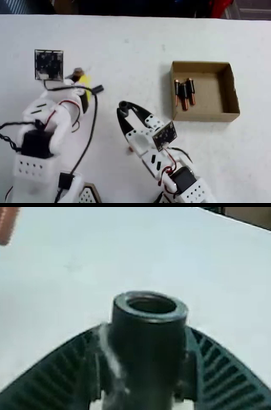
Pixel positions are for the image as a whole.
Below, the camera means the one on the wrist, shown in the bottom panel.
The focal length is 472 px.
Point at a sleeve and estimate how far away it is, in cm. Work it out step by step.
Pixel: (145, 356)
Endpoints: (106, 367), (183, 369)
Span in pixels = √((183 − 106)² + (369 − 367)²) = 77 px
Actual span ≈ 2.0 cm
Depth = focal length × actual span ÷ span in pixels = 472 × 2.0 ÷ 77 = 12.3 cm
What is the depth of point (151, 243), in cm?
49.8
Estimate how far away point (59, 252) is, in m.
0.468
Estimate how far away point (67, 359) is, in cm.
11.8
